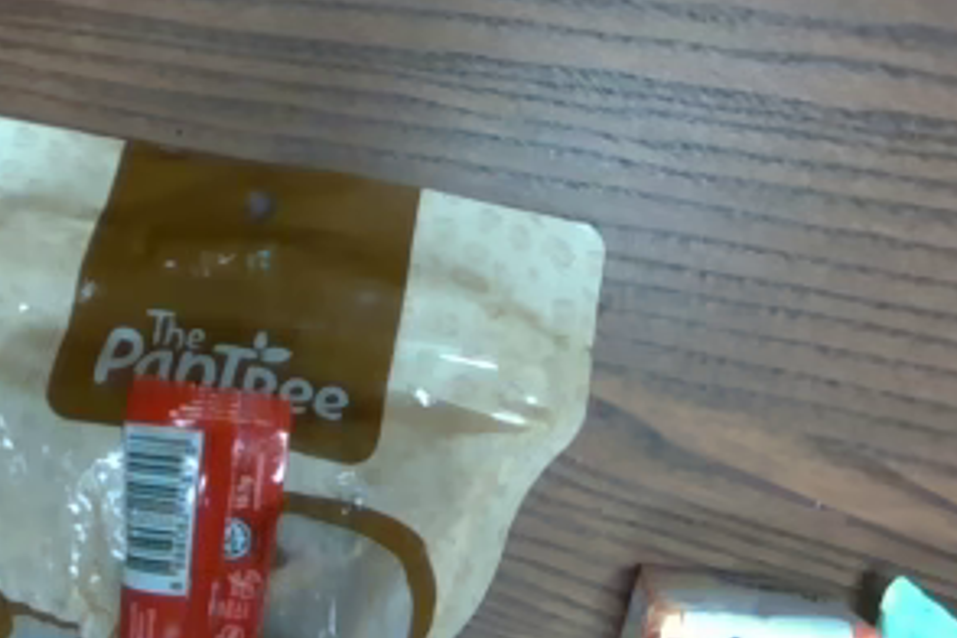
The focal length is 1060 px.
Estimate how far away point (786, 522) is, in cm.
24.9
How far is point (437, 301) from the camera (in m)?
0.231
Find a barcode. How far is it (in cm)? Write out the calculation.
Pixel: (157, 447)
Opposite edges: (162, 428), (162, 594)
Size in the image = 594 - 428 = 166 px
Actual size: about 3.3 cm
Distance = focal length * actual size / size in the image = 1060 * 3.3 / 166 = 21.1 cm
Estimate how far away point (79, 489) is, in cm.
21.7
